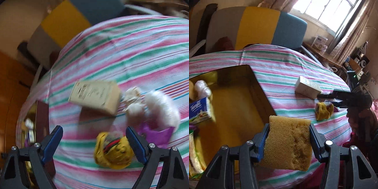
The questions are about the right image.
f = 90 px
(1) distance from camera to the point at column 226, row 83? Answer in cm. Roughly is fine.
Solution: About 26 centimeters.
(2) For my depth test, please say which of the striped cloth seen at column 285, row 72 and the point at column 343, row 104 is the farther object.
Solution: The striped cloth seen at column 285, row 72.
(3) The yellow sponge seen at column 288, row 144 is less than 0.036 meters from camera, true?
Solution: No.
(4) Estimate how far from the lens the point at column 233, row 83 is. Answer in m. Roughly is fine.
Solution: About 0.27 meters.
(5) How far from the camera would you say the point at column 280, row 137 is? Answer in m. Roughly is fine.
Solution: About 0.09 meters.
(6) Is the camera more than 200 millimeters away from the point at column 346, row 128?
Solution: Yes.
